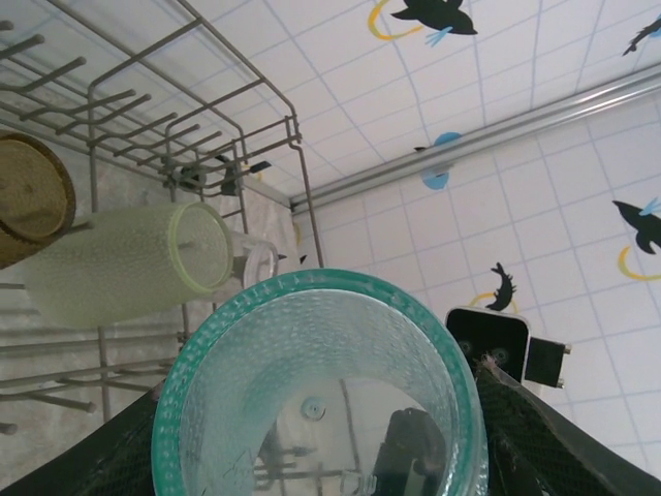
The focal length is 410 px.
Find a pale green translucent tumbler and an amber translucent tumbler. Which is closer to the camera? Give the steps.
Pale green translucent tumbler: at (123, 264), depth ≈ 23.4 cm
Amber translucent tumbler: at (32, 196), depth ≈ 17.3 cm
Depths: 17.3 < 23.4
Closer to the camera: amber translucent tumbler
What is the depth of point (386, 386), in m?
0.10
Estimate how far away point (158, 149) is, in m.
0.46
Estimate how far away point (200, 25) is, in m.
0.38
